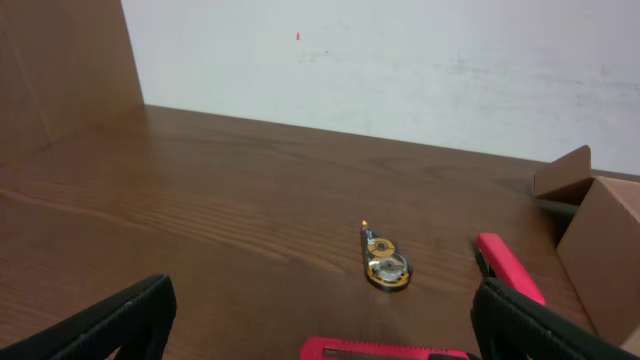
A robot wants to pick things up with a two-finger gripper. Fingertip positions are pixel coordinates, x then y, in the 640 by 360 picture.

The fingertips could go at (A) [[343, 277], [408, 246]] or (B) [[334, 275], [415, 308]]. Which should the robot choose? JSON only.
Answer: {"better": "A", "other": "slips"}

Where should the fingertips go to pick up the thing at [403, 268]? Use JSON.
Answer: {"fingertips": [[348, 251], [423, 277]]}

